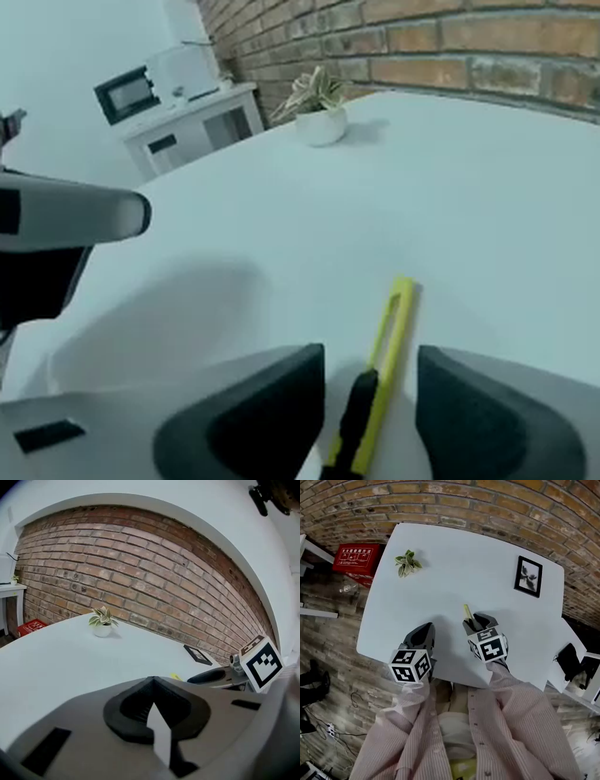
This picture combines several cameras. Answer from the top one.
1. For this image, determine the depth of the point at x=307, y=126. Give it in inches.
12.2in, roughly.
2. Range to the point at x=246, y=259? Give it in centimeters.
Around 20.7cm.
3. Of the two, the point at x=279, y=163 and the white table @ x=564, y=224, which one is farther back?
The point at x=279, y=163 is the more distant one.
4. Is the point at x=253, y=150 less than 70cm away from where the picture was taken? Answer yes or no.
Yes
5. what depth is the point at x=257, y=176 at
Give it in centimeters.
Roughly 31.4cm.
